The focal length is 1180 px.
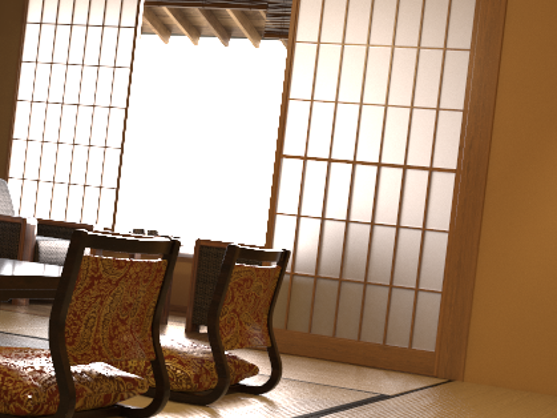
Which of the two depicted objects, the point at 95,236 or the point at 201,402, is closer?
the point at 95,236

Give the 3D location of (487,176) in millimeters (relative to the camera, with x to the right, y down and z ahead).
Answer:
(996, -155, 5617)

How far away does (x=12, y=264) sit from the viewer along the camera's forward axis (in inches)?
185

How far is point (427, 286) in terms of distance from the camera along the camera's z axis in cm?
864

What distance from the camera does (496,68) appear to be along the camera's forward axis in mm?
5624

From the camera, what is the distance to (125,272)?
3.26m

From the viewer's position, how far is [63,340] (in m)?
3.10

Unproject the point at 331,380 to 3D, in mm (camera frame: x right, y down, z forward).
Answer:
(229, 736, 5051)

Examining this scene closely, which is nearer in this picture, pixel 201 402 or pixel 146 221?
pixel 201 402

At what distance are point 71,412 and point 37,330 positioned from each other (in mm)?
2731

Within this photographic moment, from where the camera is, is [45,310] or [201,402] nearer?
[201,402]

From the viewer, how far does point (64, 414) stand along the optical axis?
305 centimetres

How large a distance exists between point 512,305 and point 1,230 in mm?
3200

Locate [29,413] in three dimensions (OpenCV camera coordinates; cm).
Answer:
(-66, 54, 311)

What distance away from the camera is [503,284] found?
5552 millimetres

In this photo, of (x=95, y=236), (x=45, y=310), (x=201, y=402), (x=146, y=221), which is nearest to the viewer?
(x=95, y=236)

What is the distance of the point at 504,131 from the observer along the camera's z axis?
560 centimetres

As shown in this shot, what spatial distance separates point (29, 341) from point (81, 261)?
2241 mm

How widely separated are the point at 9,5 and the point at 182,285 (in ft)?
8.31

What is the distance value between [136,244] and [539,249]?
2758 millimetres

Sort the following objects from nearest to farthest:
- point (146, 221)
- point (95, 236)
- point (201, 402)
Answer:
point (95, 236)
point (201, 402)
point (146, 221)

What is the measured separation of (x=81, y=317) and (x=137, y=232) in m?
4.18

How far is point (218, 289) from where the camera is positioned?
3890 millimetres
